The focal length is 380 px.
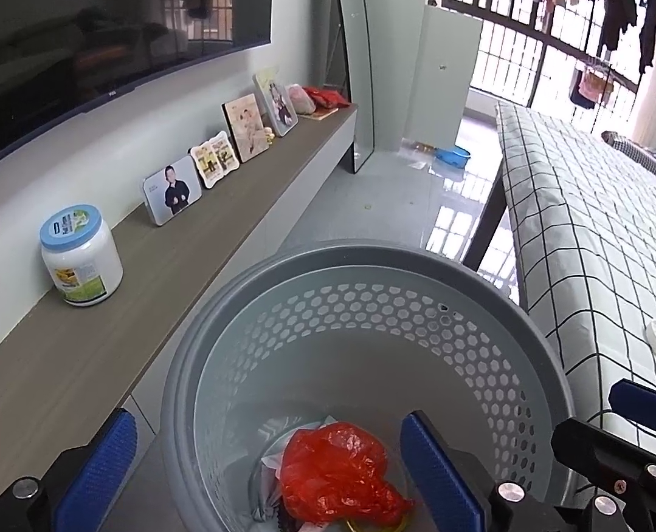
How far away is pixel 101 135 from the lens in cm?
65.7

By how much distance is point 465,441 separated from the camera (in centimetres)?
29.7

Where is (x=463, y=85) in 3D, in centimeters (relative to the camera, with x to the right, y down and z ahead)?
(84.8, -110.0, 197.3)

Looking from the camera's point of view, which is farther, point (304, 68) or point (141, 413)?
point (304, 68)

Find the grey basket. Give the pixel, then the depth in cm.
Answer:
(500, 331), 26.9 cm

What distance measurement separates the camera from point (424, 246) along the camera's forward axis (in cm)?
156.8

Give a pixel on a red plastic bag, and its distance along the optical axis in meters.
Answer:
[335,474], 0.309 meters

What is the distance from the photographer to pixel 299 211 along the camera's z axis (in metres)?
1.198

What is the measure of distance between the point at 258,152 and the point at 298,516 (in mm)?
1055

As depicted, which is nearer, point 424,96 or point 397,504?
point 397,504

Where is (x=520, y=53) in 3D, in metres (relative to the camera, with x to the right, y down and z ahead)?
(2.069, -2.236, 3.037)

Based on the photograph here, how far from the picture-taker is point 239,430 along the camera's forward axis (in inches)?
11.34

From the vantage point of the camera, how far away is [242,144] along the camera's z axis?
107.1 cm

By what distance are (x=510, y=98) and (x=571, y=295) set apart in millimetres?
4002

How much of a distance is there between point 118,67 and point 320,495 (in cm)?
74.9

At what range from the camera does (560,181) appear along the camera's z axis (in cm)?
43.6

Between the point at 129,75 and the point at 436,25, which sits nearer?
the point at 129,75

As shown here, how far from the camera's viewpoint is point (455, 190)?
6.672 feet

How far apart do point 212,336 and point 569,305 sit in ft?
0.919
